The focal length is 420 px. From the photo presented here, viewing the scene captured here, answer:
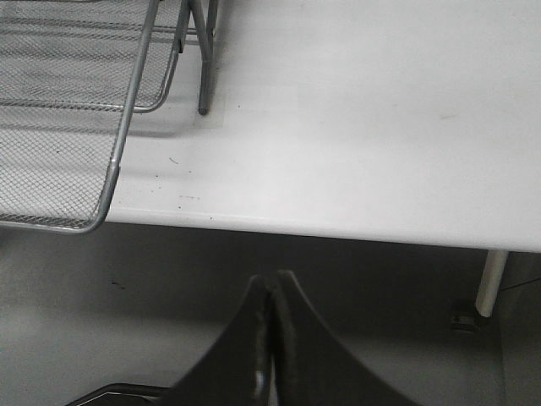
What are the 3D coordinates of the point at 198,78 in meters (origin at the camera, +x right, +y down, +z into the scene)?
(-0.074, -0.122, 0.444)

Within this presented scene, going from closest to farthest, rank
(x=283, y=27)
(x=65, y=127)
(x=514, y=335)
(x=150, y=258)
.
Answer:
(x=65, y=127), (x=283, y=27), (x=514, y=335), (x=150, y=258)

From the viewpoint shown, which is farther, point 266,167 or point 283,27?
point 283,27

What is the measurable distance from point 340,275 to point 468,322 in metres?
0.33

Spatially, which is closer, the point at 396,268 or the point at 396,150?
the point at 396,150

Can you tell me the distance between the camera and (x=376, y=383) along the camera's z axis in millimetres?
63

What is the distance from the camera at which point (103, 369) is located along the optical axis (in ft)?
3.46

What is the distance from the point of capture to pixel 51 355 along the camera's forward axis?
107.5 centimetres

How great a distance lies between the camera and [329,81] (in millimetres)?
435

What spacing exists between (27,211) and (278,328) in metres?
0.39

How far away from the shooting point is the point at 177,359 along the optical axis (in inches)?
41.56

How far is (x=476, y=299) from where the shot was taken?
41.13 inches

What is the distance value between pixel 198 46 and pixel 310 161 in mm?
183

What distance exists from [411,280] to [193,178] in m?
0.86

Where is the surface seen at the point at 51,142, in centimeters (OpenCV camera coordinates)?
(-22.0, -5.1, 42.7)

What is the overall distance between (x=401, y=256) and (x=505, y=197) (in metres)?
0.77

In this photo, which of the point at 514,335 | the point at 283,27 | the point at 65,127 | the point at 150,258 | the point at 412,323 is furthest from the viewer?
the point at 150,258

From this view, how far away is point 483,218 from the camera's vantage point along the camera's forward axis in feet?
1.23

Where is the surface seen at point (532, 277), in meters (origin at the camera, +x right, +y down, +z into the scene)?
(0.545, 0.172, 0.862)

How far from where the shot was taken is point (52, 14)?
0.47 meters

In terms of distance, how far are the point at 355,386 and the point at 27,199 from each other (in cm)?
42.1

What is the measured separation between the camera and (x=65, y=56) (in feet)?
1.50
